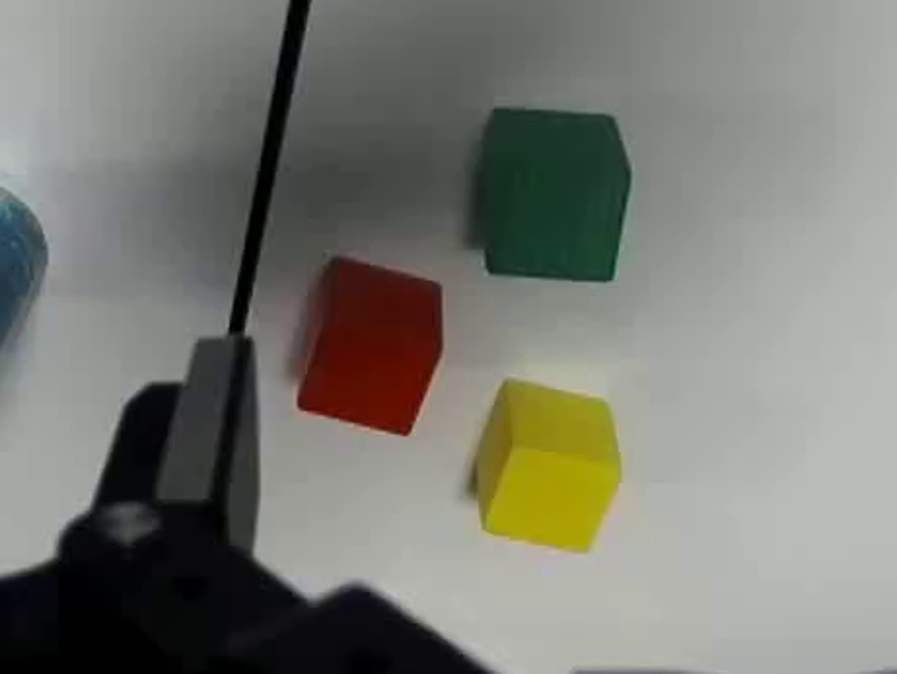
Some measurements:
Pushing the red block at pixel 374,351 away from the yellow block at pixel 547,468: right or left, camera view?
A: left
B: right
A
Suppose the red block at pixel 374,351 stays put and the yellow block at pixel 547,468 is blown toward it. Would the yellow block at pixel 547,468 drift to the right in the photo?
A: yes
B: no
B
